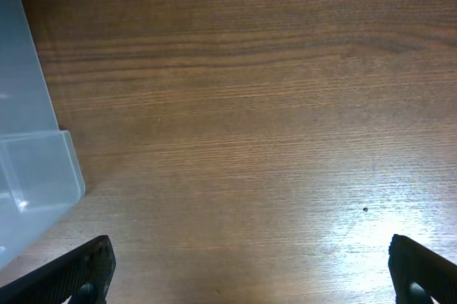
In this wrist-cam shot, is the container seen at (30, 182) on the left or the right side of the fingers?
left
Give me the range from the camera to the container seen at (30, 182).
273 mm
